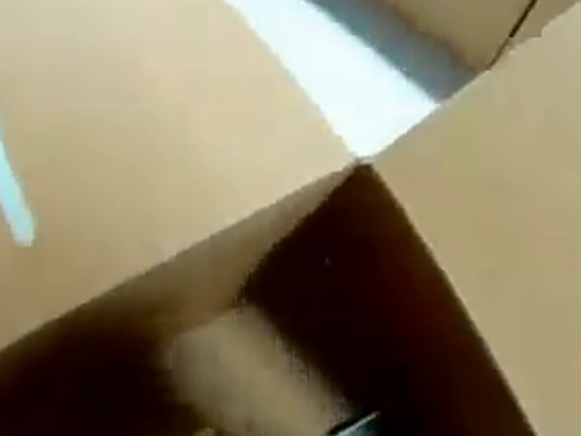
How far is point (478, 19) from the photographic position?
0.420 ft

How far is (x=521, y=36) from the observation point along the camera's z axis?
0.117 meters

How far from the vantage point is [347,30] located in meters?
0.161

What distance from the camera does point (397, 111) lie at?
5.93 inches

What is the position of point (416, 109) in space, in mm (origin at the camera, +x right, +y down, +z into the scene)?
(45, -40, 151)

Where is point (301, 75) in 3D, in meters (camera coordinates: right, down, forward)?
(0.004, -0.053, 0.156)

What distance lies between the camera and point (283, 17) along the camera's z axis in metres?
0.164

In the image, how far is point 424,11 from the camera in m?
0.147

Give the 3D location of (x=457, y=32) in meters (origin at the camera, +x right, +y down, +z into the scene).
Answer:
(0.060, -0.069, 0.141)

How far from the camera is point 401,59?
0.513ft

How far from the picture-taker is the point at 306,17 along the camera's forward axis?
0.163 m

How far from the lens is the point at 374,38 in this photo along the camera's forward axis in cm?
15.9
